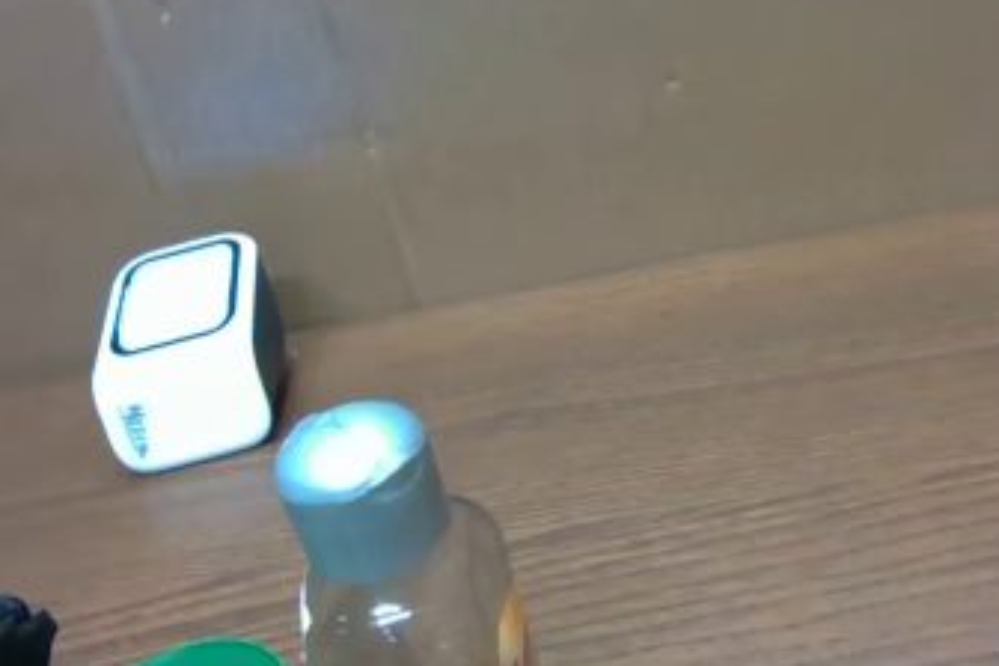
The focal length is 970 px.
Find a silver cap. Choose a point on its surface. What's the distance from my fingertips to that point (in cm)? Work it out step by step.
Where the fingertips would meet: at (553, 653), depth ≈ 9.5 cm
Silver cap: at (358, 471), depth ≈ 18.4 cm
Forward = object depth - fingertip depth = 18.4 - 9.5 = 8.9 cm
Right of the fingertips ≈ -3.7 cm
Down from the fingertips ≈ -0.2 cm
Total distance = sqrt(forward^2 + right^2 + down^2) = sqrt(8.9^2 + (-3.7)^2 + (-0.2)^2) = 9.6 cm
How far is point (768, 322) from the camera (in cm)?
53.4
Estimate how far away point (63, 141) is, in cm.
62.9
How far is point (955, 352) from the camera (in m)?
0.465
